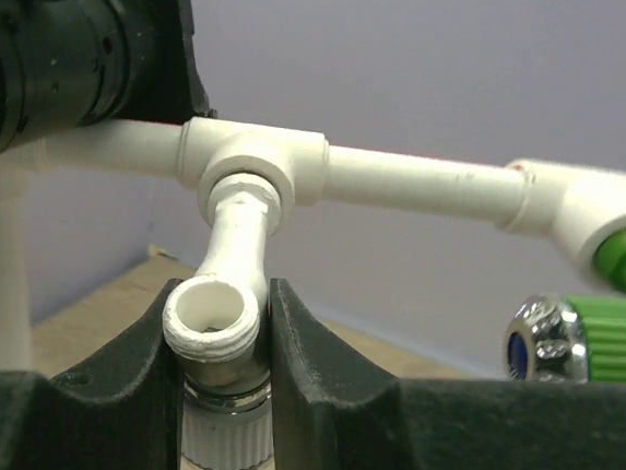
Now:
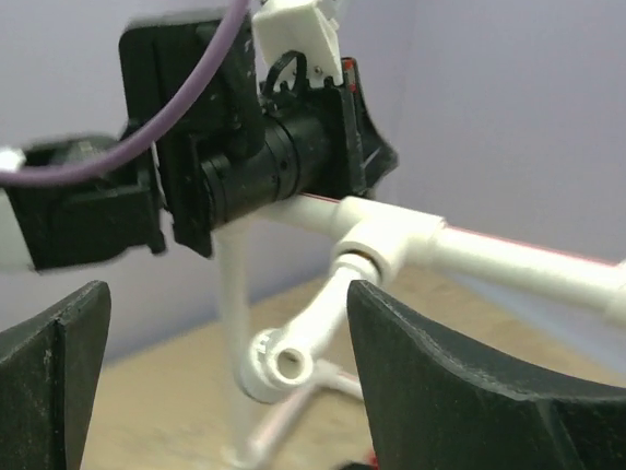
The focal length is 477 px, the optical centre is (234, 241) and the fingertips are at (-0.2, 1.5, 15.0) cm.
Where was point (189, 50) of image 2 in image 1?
out of view
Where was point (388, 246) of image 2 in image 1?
[282, 162]
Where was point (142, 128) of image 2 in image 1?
out of view
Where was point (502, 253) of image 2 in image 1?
[403, 164]
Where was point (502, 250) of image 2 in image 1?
[402, 162]
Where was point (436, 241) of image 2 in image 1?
[328, 157]
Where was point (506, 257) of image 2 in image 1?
[410, 167]
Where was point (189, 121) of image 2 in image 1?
out of view
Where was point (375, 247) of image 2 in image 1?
[272, 162]
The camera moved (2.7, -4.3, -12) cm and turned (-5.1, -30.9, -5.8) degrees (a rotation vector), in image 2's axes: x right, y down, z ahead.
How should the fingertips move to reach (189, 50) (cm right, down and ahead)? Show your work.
Same point in image 1: out of view, so can't triangulate
Depth: about 22.7 cm
Right of the camera = (x - centre x) * depth / focal length = (189 - 234) * 22.7 / 477 = -2.1 cm
Down from the camera = (y - centre y) * depth / focal length = (50 - 241) * 22.7 / 477 = -9.1 cm
Offset = (right, down, depth) - fingertips = (-2.1, -9.1, 22.7) - (-0.2, 1.5, 15.0) = (-1.9, -10.6, 7.7) cm
Is that point where the fingertips would close? no
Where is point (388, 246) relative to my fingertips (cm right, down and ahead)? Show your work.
Same point in image 1: (282, 162)
Lens distortion: small
Corrected for the turn = (282, 162) rotated by (5.1, 30.9, 5.8) degrees = (607, 113)
Shift in x = 607 - 388 = 219 px
Pixels from centre = 607 - 234 = 373 px
Depth = (focal length * move right - pixels from centre * move ahead) / shift = (477 * 2.7 - 373 * (-12)) / 219 = (1287.9 - (-4476)) / 219 = 5763.9 / 219 = 26.3 cm
Right of the camera = (x - centre x) * depth / focal length = (388 - 234) * 26.3 / 477 = 8.5 cm
Down from the camera = (y - centre y) * depth / focal length = (246 - 241) * 26.3 / 477 = 0.3 cm
Offset = (right, down, depth) - fingertips = (8.5, 0.3, 26.3) - (-0.2, 1.5, 15.0) = (8.7, -1.2, 11.3) cm
Is that point where the fingertips would close? no
